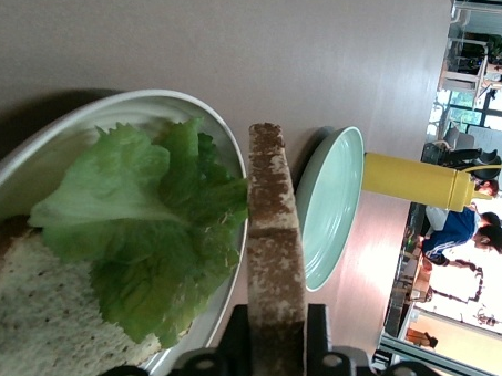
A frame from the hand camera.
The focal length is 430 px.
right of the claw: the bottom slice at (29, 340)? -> No
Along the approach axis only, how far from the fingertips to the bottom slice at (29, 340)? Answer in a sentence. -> In the pointing direction, the distance still to close between the jaws and the bottom slice at (29, 340) is 0.9 cm.
